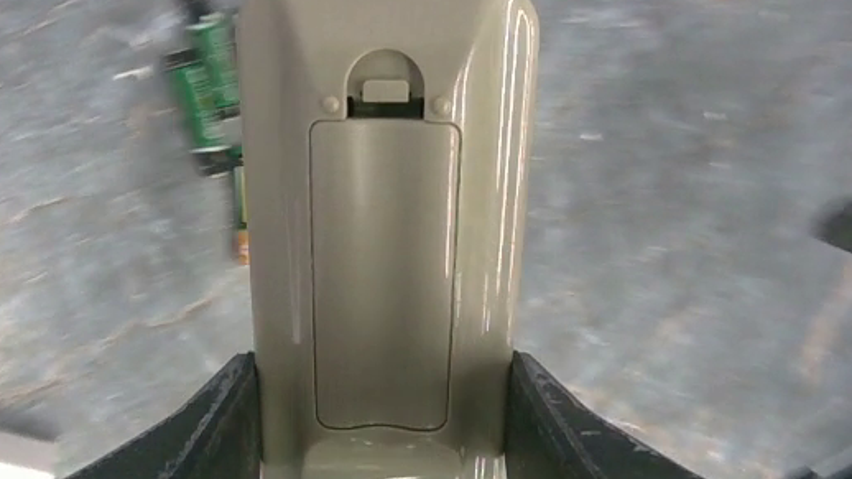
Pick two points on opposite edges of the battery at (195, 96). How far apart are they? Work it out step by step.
True span ~ 4.3 cm
Endpoints: (181, 51), (219, 174)
Apparent span = sqrt((219 - 181)**2 + (174 - 51)**2) = 129 px
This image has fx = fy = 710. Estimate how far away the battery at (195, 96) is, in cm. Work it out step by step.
Depth = focal length * true span / apparent span = 710 * 4.3 / 129 = 23.7 cm
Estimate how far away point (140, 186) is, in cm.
24.8
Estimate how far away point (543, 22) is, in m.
0.295
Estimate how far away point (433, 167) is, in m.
0.114
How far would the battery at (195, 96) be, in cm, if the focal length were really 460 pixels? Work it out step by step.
Depth = focal length * true span / apparent span = 460 * 4.3 / 129 = 15.3 cm
